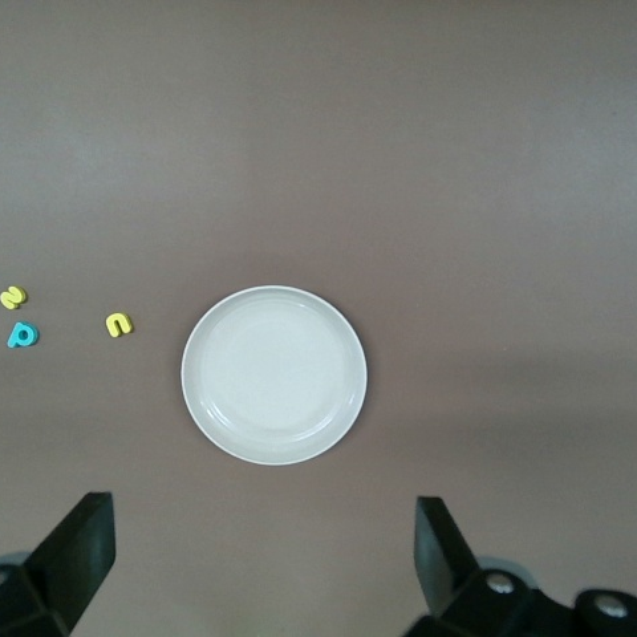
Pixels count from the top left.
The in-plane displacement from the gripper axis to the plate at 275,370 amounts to 16 mm to the left and 42 mm down.
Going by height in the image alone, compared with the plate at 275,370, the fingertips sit lower.
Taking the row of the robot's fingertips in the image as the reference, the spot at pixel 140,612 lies below it.
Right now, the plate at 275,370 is 404 mm from the gripper tips.
